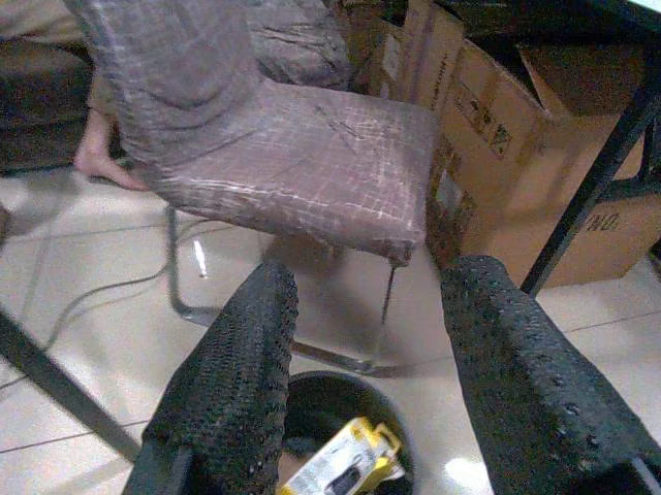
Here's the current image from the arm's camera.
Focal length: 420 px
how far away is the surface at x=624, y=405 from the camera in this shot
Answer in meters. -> 0.060 meters
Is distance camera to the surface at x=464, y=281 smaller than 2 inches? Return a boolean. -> false
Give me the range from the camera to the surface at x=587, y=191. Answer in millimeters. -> 592 millimeters
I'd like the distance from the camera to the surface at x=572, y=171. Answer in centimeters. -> 75.6 centimeters
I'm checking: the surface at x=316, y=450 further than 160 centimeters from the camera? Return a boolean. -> false
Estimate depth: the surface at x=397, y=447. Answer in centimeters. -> 58.6 centimeters
